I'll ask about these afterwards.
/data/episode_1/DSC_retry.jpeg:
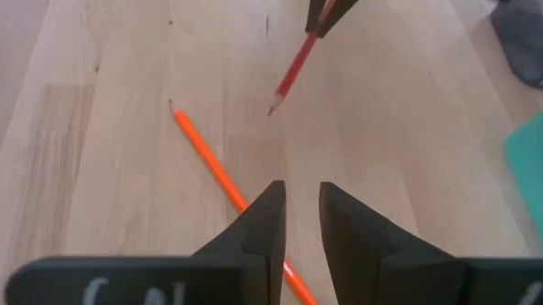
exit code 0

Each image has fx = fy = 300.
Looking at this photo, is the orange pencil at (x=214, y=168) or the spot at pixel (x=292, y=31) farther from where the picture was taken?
spot at pixel (x=292, y=31)
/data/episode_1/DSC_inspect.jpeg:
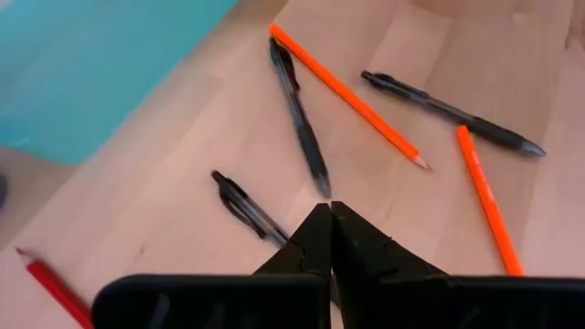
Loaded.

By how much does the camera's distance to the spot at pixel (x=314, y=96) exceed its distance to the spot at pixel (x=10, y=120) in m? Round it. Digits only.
0.08
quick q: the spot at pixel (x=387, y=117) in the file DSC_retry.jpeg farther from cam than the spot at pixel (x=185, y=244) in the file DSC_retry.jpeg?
yes
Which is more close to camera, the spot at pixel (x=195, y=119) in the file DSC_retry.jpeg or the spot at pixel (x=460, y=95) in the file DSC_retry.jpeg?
spot at pixel (x=195, y=119) in the file DSC_retry.jpeg
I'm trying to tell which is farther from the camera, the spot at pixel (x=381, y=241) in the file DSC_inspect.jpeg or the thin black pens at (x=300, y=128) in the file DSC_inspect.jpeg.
thin black pens at (x=300, y=128) in the file DSC_inspect.jpeg
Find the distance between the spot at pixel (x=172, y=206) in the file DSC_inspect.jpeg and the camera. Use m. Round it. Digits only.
0.19
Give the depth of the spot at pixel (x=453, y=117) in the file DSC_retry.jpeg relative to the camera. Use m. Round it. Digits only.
0.28
